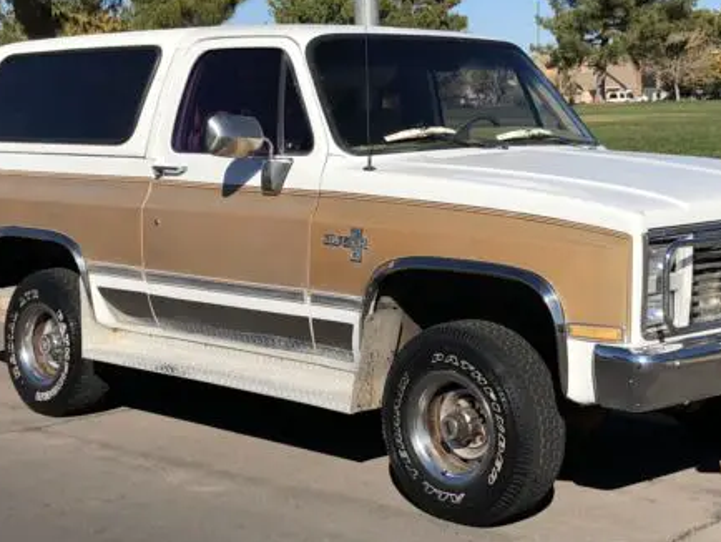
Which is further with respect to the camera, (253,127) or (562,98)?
(562,98)

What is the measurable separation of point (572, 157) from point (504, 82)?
84cm

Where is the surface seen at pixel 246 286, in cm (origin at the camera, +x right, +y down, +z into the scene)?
(-53, 7, 586)

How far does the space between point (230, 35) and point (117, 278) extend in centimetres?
141

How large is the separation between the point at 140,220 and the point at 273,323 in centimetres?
102

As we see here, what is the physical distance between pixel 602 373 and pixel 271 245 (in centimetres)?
181

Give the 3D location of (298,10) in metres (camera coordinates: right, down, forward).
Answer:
(-3.88, -16.18, 76.85)

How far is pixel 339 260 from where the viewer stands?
544 cm

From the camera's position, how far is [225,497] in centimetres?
569

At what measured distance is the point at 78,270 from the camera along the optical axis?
22.6 ft

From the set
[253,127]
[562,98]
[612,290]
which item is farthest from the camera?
[562,98]

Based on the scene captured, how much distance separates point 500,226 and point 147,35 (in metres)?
2.76

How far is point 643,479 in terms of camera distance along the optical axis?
232 inches

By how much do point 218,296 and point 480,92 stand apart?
1.69 m

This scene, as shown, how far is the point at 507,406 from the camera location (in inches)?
191

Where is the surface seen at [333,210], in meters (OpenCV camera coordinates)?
(-0.12, -0.27, 5.46)

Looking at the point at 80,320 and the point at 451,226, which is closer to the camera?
the point at 451,226

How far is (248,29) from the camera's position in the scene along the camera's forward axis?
6.13m

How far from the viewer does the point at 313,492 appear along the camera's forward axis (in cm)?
575

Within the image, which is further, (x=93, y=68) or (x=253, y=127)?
(x=93, y=68)

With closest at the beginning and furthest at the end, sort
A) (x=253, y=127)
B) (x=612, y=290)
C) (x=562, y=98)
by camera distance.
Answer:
(x=612, y=290) → (x=253, y=127) → (x=562, y=98)

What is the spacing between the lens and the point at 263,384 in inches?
229

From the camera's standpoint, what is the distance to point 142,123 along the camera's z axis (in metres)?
6.46
